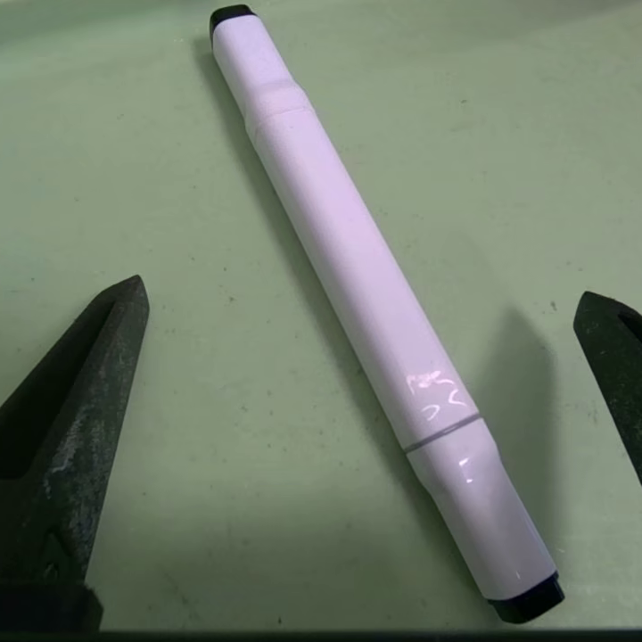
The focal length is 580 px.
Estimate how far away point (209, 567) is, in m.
0.107
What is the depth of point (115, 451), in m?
0.101
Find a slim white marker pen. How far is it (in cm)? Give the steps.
Location: (362, 275)
Endpoints: (343, 331), (413, 294)
Size in the image = √((413 - 343)² + (331 - 294)²) = 79 px
Physical size ≈ 1.6 cm
Depth = focal length · physical size / size in the image = 580 · 1.6 / 79 = 11.7 cm
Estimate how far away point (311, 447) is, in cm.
11.7
